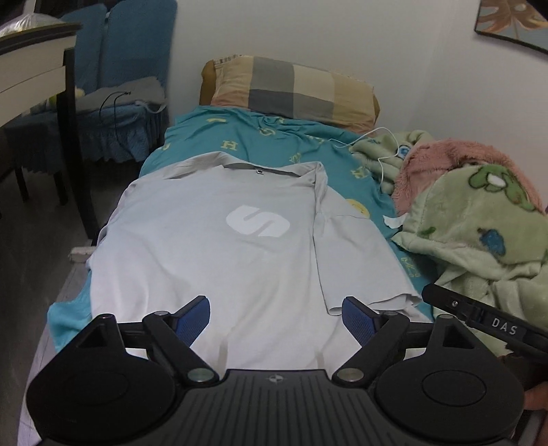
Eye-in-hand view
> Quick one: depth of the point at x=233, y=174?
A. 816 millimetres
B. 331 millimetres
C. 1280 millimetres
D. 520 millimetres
D. 520 millimetres
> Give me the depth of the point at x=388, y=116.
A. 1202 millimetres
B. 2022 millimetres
A. 1202 millimetres
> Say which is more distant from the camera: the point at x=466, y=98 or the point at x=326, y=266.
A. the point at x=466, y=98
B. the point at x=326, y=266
A. the point at x=466, y=98
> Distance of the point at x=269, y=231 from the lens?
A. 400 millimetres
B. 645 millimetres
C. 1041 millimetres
A. 400 millimetres
